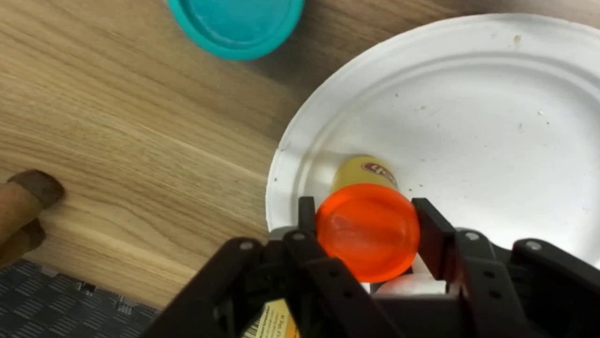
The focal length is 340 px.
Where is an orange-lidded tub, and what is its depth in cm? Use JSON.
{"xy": [367, 230], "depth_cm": 16.3}
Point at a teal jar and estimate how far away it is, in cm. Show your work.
Pixel: (236, 23)
Endpoints: (182, 30), (293, 30)
Size in the image = 293 - 182 = 111 px
Physical size: about 4.2 cm
Depth = focal length * physical size / size in the image = 340 * 4.2 / 111 = 12.9 cm
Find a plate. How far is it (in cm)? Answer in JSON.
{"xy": [492, 155], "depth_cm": 19.3}
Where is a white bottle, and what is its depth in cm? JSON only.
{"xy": [415, 285], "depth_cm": 16.4}
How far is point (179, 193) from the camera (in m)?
0.237
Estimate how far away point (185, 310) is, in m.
0.088
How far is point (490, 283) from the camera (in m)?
0.092
